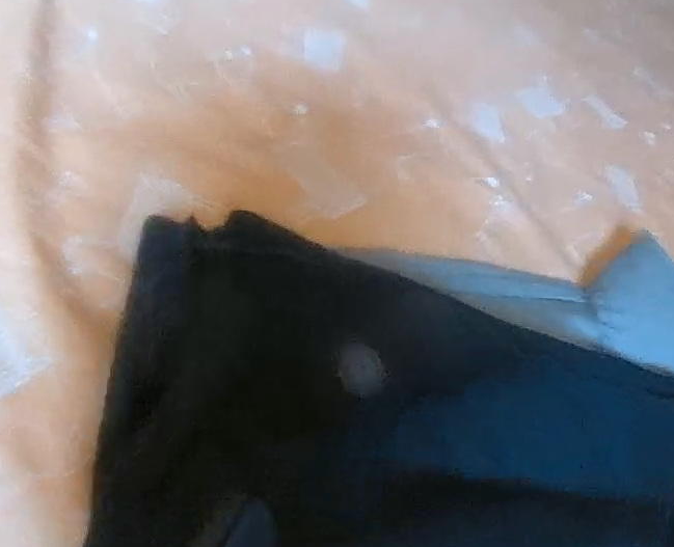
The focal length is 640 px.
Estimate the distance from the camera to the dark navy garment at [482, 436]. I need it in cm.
About 19cm
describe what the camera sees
A dark black and navy piece of fabric, with a light blue-grey piece of cloth behind it, lies on an orange cloth with pale patches.
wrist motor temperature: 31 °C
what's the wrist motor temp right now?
31 °C
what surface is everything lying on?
An orange or peach cloth with scattered whitish patches.
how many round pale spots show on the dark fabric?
just one
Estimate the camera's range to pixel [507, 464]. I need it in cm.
About 19cm
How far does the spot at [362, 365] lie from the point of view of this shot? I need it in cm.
About 20cm
